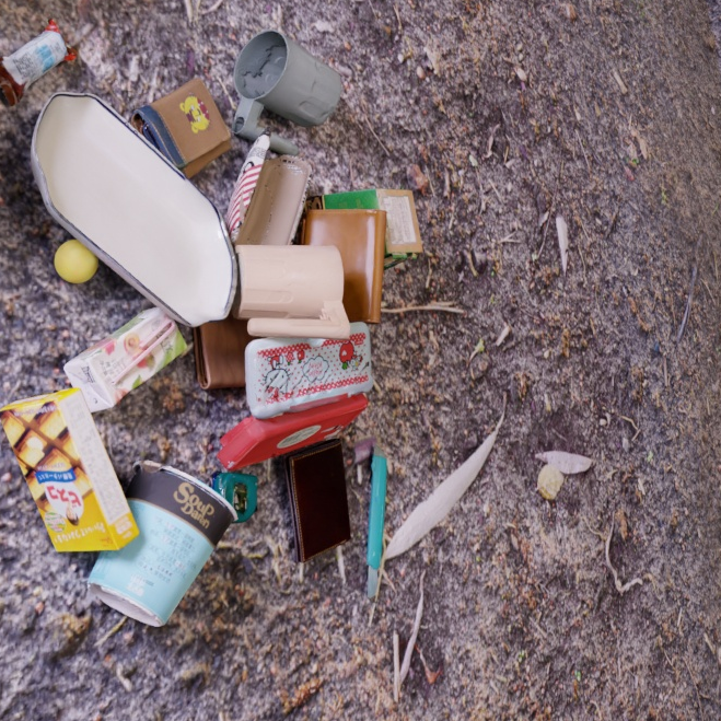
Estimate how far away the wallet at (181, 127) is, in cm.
106.8
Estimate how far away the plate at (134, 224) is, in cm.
95.1
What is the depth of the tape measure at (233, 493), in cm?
104.2
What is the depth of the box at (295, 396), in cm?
106.9
